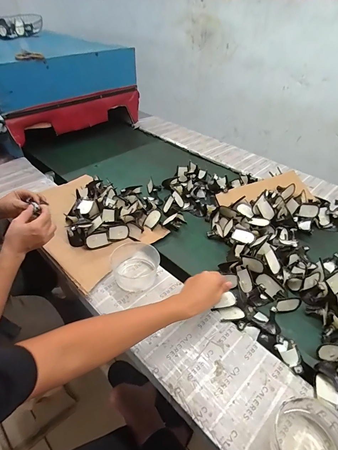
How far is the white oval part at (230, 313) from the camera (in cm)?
61.9
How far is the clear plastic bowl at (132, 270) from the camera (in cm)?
67.3
